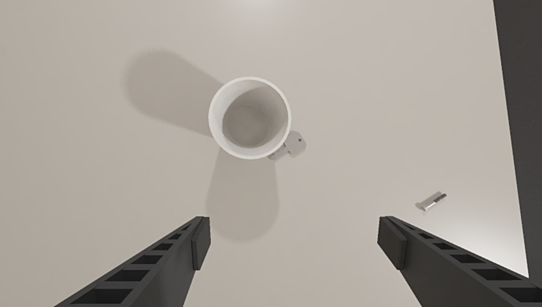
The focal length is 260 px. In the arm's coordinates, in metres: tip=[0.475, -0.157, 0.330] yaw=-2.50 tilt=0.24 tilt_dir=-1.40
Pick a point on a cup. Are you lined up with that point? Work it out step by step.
Cup: at (250, 118)
Where the gripper would land: (258, 178)
Gap right in the picture ≈ -0.011 m
Gap up in the picture ≈ 0.078 m
Picture right, in the arm's axes = (cos(yaw), sin(yaw)) = (cos(-2.50), sin(-2.50)) = (-0.801, -0.598)
Picture up, in the arm's axes = (-sin(yaw), cos(yaw)) = (0.598, -0.801)
Move = gap right × picture right + gap up × picture up = -0.011 × (-0.801, -0.598) + 0.078 × (0.598, -0.801) = (0.055, -0.056) m
New position = tip + move = (0.475, -0.157) + (0.055, -0.056) = (0.530, -0.213) m
Length of the move = √(0.055² + (-0.056)²) = 0.078 m
Lined up (within 0.02 m)? 0.078 ≥ 0.02, so no
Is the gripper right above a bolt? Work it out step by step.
Bolt: at (433, 202)
Where the gripper would land: (258, 178)
Gap right in the picture ≈ 0.244 m
Gap up in the picture ≈ -0.035 m
Picture right, in the arm's axes = (cos(yaw), sin(yaw)) = (cos(-2.50), sin(-2.50)) = (-0.801, -0.598)
Picture up, in the arm's axes = (-sin(yaw), cos(yaw)) = (0.598, -0.801)
Move = gap right × picture right + gap up × picture up = 0.244 × (-0.801, -0.598) + (-0.035) × (0.598, -0.801) = (-0.216, -0.118) m
New position = tip + move = (0.475, -0.157) + (-0.216, -0.118) = (0.259, -0.275) m
Length of the move = √((-0.216)² + (-0.118)²) = 0.246 m
Lined up (within 0.02 m)? 0.246 ≥ 0.02, so no
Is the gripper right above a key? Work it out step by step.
Key: at (291, 145)
Where the gripper would land: (258, 178)
Gap right in the picture ≈ 0.043 m
Gap up in the picture ≈ 0.043 m
Picture right, in the arm's axes = (cos(yaw), sin(yaw)) = (cos(-2.50), sin(-2.50)) = (-0.801, -0.598)
Picture up, in the arm's axes = (-sin(yaw), cos(yaw)) = (0.598, -0.801)
Move = gap right × picture right + gap up × picture up = 0.043 × (-0.801, -0.598) + 0.043 × (0.598, -0.801) = (-0.009, -0.060) m
New position = tip + move = (0.475, -0.157) + (-0.009, -0.060) = (0.466, -0.217) m
Length of the move = √((-0.009)² + (-0.060)²) = 0.061 m
Lined up (within 0.02 m)? 0.061 ≥ 0.02, so no
